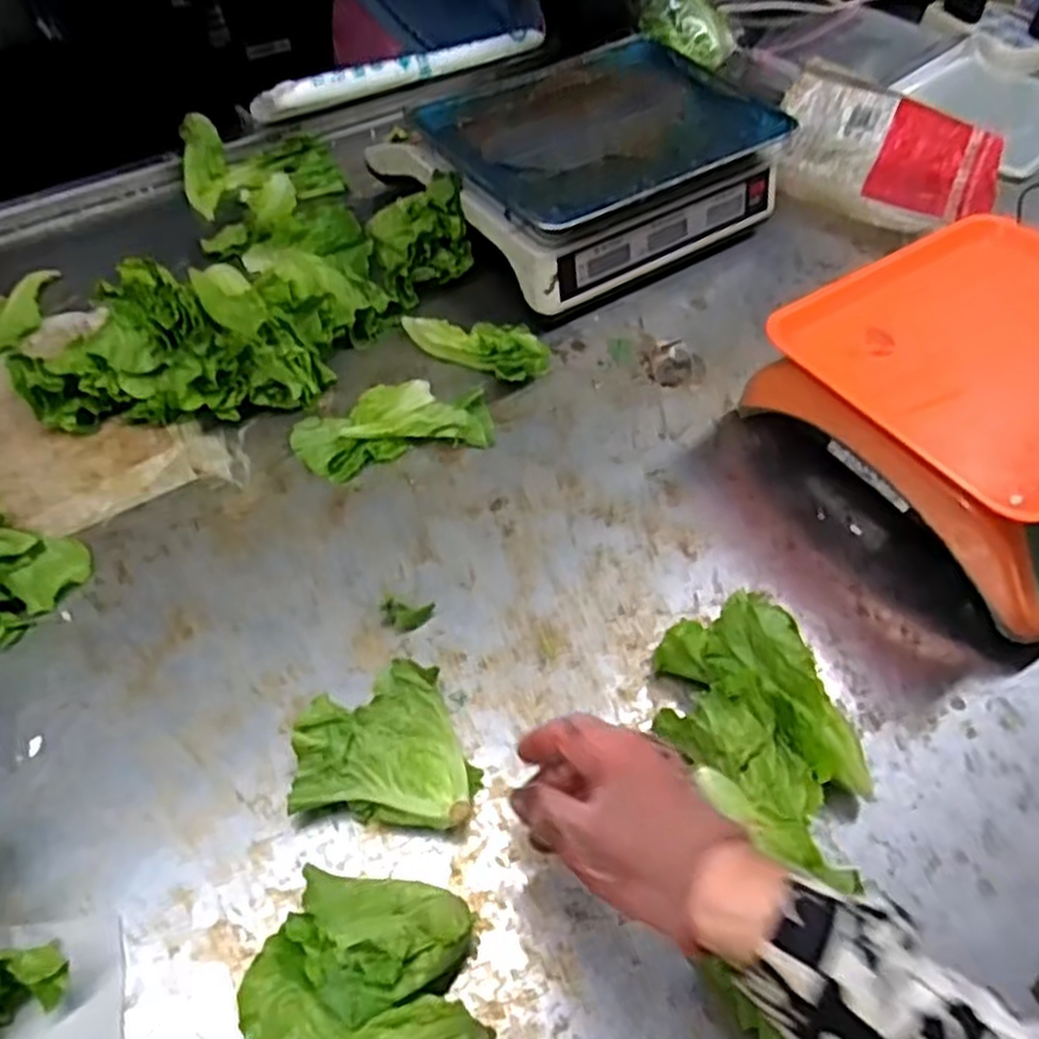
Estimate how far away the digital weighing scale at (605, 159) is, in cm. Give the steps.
Edges: (367, 165), (794, 123)
Actual size ≈ 44.8 cm
Size in the image = √((794 - 367)² + (165 - 123)²) = 429 px
Focal length ≈ 830 px
Distance = focal length · actual size / size in the image = 830 · 44.8 / 429 = 86.7 cm
